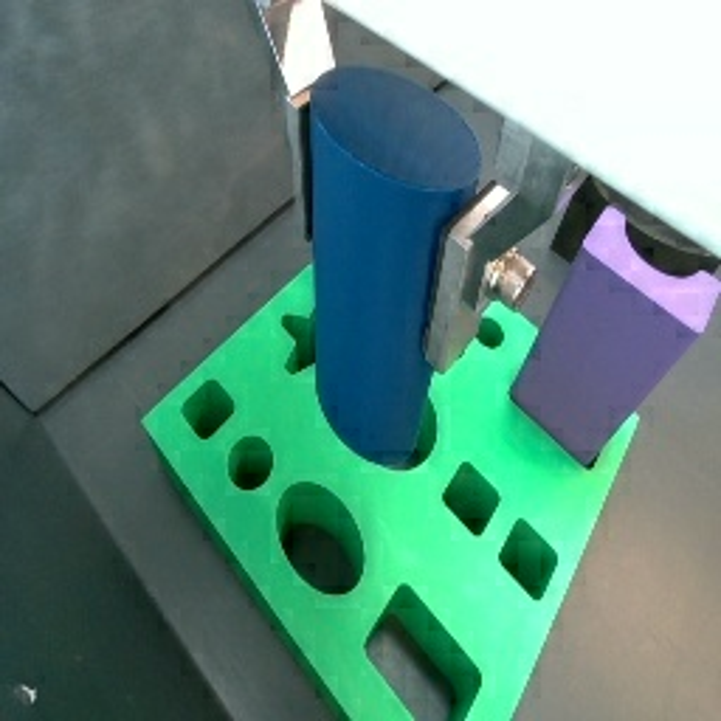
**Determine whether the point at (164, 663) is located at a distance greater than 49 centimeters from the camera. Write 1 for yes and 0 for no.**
0

